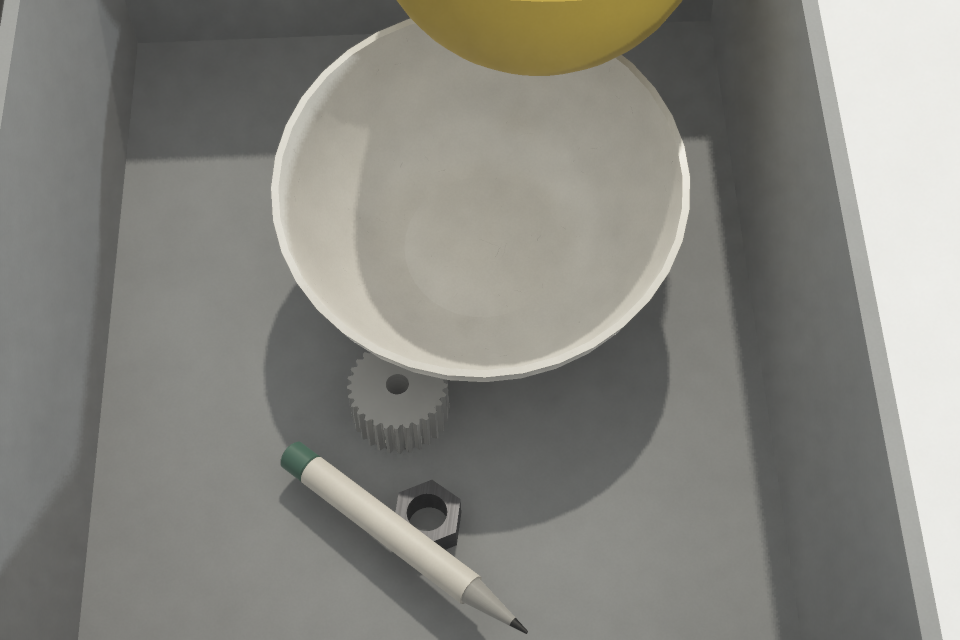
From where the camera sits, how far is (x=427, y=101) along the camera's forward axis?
27.75 inches

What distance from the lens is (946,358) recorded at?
693 millimetres

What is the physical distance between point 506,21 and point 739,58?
17.1cm

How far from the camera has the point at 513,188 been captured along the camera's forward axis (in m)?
0.710

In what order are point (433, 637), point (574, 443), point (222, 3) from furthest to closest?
point (222, 3)
point (574, 443)
point (433, 637)

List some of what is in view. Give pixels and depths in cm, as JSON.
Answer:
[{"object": "gear", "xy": [396, 404], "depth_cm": 65.6}, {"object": "nut", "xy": [435, 500], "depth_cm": 64.9}]

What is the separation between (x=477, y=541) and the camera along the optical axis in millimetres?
648

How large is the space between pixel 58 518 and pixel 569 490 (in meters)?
0.207

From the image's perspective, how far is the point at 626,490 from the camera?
0.659 metres

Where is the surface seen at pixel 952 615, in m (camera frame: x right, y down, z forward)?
(0.190, 0.119, 0.632)

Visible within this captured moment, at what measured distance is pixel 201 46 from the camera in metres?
0.789

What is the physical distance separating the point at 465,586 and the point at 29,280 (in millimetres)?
201

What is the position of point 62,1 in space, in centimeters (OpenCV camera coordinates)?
(-17.1, -13.1, 64.5)

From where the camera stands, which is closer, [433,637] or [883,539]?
[883,539]

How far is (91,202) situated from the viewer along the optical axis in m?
0.681

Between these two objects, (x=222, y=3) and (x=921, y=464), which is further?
(x=222, y=3)

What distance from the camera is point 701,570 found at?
64.0 cm

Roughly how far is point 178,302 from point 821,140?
306 mm
